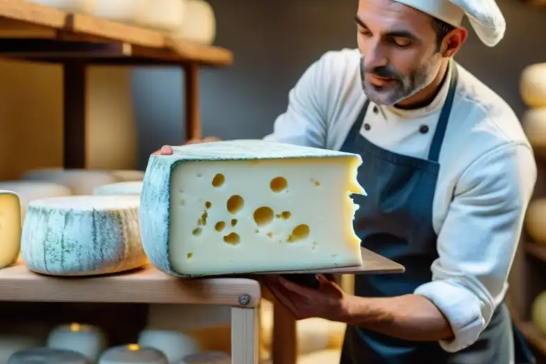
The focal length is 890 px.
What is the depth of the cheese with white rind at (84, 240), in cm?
129.1
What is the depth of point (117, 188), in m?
1.625
